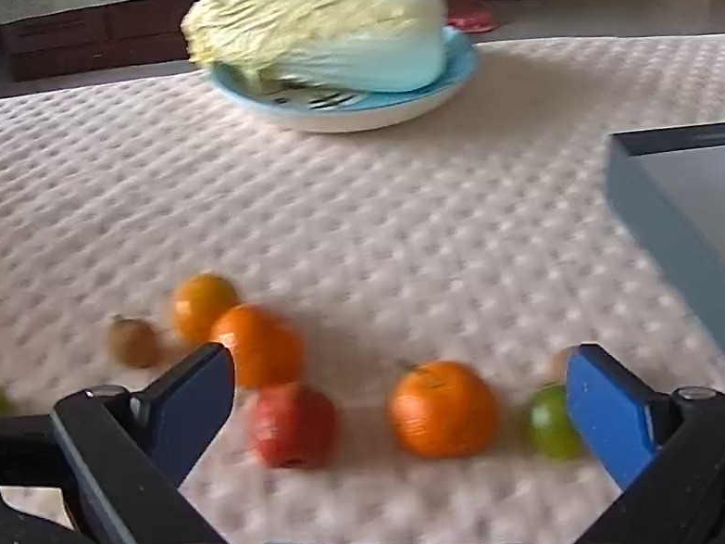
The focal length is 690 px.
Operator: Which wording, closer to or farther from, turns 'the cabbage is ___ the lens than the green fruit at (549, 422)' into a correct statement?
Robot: farther from
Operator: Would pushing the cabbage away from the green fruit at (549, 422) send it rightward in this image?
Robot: no
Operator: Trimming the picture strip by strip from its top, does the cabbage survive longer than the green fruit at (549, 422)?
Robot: no
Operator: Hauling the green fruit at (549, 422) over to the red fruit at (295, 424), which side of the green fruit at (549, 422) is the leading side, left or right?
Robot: left
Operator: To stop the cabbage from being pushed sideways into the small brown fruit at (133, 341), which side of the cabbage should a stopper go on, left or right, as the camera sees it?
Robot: left
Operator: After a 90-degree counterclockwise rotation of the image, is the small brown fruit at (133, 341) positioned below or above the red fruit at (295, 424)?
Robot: below
